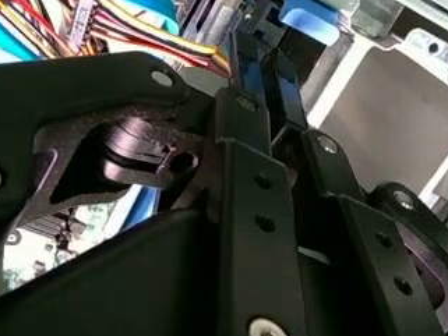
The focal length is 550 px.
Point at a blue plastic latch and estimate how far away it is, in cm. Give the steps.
Position in the image: (309, 17)
Endpoints: (284, 4), (338, 30)
Span in pixels = sqrt((338 - 284)**2 + (30 - 4)**2) = 60 px
Actual span ~ 1.6 cm
Depth = focal length * actual span / span in pixels = 550 * 1.6 / 60 = 14.7 cm
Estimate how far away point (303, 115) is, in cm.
13.8
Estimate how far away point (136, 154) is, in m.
0.110
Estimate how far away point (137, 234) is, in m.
0.081
